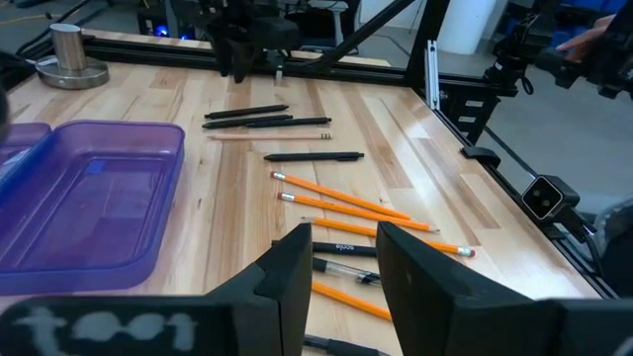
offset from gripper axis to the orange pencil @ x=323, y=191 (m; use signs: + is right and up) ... [-0.005, -0.089]
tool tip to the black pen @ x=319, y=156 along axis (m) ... 0.334
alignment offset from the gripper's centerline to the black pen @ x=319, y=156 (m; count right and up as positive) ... [-0.010, -0.065]
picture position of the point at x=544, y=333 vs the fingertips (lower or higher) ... lower
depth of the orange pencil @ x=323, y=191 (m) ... 0.390
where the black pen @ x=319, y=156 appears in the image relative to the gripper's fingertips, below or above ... above
